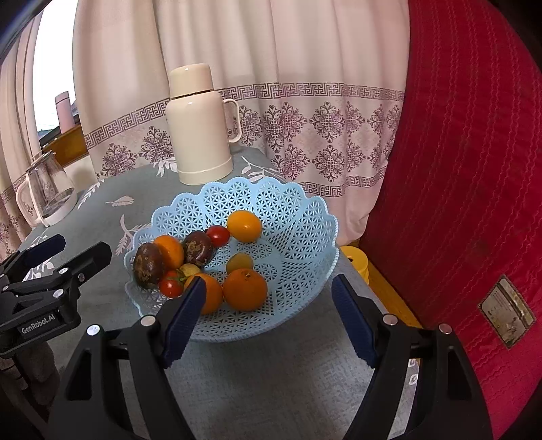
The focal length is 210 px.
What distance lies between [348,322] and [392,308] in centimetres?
103.7

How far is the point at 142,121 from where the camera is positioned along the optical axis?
1.631ft

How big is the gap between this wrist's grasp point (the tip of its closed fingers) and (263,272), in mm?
90

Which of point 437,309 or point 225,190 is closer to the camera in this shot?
point 225,190

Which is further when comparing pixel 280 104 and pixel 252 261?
pixel 280 104

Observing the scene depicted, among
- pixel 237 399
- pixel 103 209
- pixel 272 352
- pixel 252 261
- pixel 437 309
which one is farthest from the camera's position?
pixel 437 309

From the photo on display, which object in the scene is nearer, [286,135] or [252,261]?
[252,261]

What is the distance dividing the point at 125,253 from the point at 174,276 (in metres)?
0.140

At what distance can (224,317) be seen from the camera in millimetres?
169

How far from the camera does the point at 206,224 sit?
269mm

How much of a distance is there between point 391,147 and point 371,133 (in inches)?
8.35

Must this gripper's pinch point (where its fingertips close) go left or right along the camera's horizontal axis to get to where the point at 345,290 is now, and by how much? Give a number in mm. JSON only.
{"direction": "right", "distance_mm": 36}

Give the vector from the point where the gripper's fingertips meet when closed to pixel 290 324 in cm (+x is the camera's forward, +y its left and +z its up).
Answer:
(3.4, -1.7, -5.0)

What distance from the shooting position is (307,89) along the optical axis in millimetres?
601

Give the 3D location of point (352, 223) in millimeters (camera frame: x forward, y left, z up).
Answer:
(989, -415, -3)

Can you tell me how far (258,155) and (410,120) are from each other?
2.482 ft

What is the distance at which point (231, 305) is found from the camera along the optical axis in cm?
16.7

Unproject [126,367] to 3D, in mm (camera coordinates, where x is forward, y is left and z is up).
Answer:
(125, 134, -135)

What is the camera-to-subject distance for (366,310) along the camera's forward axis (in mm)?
77

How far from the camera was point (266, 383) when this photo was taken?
0.403ft

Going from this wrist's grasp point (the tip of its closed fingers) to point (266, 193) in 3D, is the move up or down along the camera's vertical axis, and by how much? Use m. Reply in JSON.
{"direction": "up", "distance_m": 0.075}

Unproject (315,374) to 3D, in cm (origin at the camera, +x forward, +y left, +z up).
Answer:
(12.4, -3.5, -11.4)

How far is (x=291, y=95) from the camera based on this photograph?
2.019 feet

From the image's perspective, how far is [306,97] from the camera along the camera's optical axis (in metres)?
0.618

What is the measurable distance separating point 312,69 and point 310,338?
0.738 meters

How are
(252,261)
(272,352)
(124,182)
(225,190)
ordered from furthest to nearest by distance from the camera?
1. (124,182)
2. (225,190)
3. (252,261)
4. (272,352)

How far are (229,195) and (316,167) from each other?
0.574 meters
